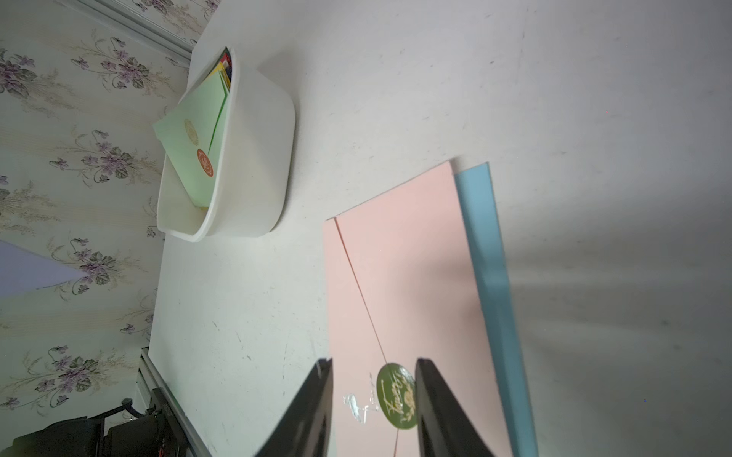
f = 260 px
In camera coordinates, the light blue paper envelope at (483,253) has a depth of 4.8 inches.
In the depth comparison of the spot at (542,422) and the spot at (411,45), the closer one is the spot at (542,422).
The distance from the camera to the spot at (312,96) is 9.5 inches.
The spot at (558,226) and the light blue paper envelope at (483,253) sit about 1.2 inches from each other.
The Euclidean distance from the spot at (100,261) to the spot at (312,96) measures 26.4 inches.
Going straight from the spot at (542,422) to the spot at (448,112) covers 5.5 inches.
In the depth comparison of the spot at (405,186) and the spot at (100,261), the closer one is the spot at (405,186).
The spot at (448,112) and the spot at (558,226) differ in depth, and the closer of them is the spot at (558,226).
